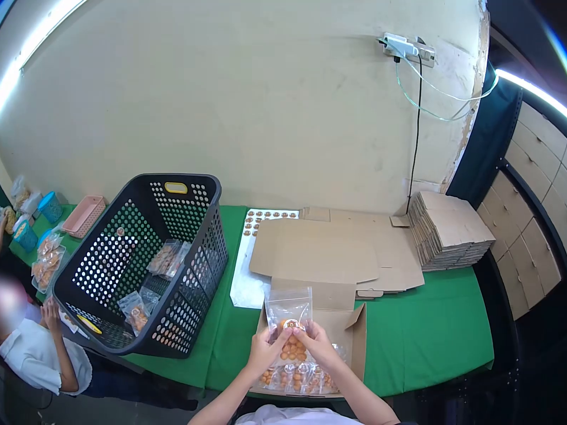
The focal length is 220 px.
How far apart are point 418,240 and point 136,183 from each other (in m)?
1.220

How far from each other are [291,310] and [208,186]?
1.484 feet

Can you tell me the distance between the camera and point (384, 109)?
25.81 inches

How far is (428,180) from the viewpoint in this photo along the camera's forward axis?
84.2cm

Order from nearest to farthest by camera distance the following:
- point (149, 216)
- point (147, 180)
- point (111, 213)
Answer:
point (111, 213), point (147, 180), point (149, 216)

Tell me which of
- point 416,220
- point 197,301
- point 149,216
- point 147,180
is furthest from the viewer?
point 416,220

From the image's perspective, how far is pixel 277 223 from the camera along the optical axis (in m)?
0.966

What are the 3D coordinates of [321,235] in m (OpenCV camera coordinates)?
(0.158, 0.093, 0.883)

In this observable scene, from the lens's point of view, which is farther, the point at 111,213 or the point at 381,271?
the point at 381,271

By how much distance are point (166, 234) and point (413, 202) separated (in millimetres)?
1162

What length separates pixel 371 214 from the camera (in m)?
1.012

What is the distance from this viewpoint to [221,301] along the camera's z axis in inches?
27.55

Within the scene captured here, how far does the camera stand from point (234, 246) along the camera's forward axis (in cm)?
86.4

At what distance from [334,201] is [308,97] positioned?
1.614 feet

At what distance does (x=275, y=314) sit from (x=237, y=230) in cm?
54.9

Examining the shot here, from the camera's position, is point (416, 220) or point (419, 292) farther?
point (416, 220)

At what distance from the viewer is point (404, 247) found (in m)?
0.843

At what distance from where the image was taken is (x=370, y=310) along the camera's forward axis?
0.691m

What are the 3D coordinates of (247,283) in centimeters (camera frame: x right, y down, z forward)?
(-13.3, 26.5, 77.1)

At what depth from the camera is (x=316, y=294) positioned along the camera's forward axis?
72.2 centimetres

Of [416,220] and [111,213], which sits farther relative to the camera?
[416,220]

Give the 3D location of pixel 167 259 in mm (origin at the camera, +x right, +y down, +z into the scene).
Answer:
(-461, 190, 769)

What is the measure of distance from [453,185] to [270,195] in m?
0.952
